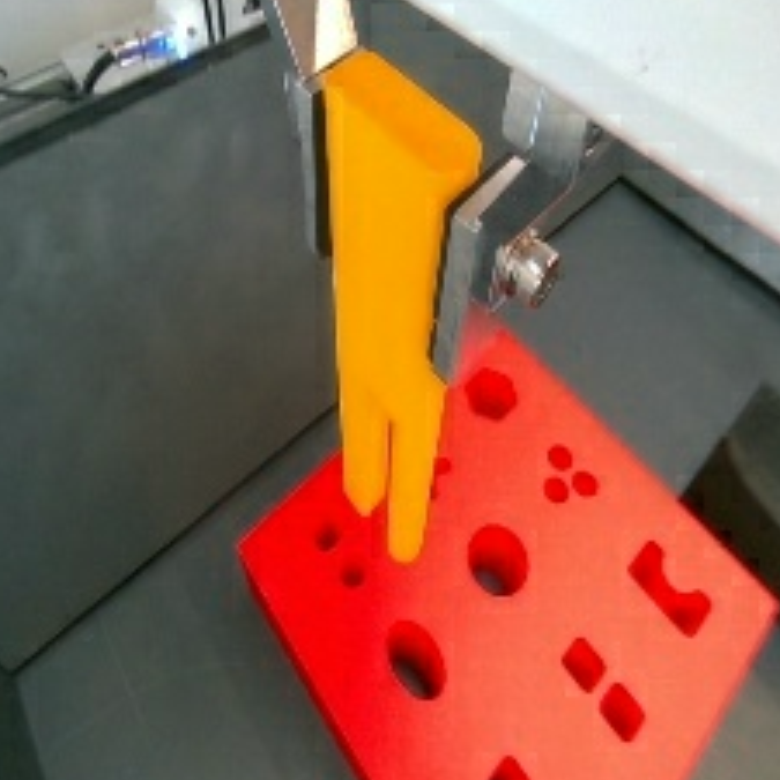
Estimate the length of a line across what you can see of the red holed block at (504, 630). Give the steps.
Physical span ≈ 22.9 cm
Edges: (360, 771), (656, 484)
Span in pixels = √((656 - 360)² + (771 - 484)²) = 412 px
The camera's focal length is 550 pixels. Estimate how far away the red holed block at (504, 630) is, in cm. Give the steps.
Distance = focal length × physical span / span in pixels = 550 × 22.9 / 412 = 30.6 cm
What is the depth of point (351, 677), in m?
0.294
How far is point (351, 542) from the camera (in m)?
0.332
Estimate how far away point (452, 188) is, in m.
0.113
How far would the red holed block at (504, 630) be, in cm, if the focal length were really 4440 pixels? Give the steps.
Distance = focal length × physical span / span in pixels = 4440 × 22.9 / 412 = 246.8 cm
